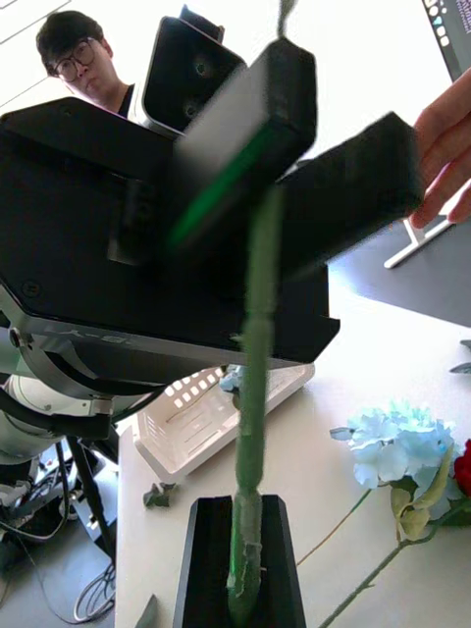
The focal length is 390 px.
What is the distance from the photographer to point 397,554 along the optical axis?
16.75 inches

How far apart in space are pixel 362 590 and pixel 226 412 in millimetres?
465

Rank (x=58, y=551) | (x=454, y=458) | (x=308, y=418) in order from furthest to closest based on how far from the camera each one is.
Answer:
(x=58, y=551), (x=308, y=418), (x=454, y=458)

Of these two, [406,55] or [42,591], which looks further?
[406,55]

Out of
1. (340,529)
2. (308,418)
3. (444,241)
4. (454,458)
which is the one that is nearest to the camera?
(454,458)

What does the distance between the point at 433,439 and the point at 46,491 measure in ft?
8.292

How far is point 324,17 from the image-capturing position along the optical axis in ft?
8.154

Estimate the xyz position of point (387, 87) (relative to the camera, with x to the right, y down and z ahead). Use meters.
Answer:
(0.999, -1.454, 2.435)

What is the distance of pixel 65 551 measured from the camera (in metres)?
2.071

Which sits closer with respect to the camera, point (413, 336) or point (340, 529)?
point (340, 529)

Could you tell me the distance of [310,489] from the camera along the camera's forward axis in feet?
1.847

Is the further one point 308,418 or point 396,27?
point 396,27

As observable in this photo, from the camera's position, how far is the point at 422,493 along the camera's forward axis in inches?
16.43

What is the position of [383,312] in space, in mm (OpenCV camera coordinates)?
(335, -6, 844)

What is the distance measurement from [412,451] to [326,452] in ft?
0.653

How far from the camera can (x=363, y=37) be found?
91.94 inches

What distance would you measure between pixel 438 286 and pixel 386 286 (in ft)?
1.234

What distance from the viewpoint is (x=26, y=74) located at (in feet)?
10.647

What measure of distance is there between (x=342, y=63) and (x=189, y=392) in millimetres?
2671

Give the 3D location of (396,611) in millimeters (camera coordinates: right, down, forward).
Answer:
(167, 297, 382)

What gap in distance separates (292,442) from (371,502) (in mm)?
190

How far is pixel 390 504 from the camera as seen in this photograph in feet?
1.563

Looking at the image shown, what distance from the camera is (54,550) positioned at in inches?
84.04
